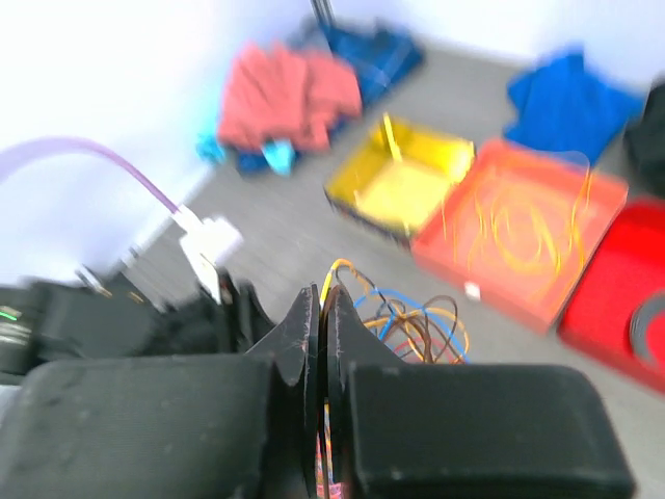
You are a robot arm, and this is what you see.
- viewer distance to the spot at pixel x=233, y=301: 14.7 inches
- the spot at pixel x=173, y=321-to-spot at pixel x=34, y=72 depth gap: 8.6 inches
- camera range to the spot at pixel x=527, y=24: 25.2 inches
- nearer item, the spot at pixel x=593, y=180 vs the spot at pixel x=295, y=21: the spot at pixel x=593, y=180
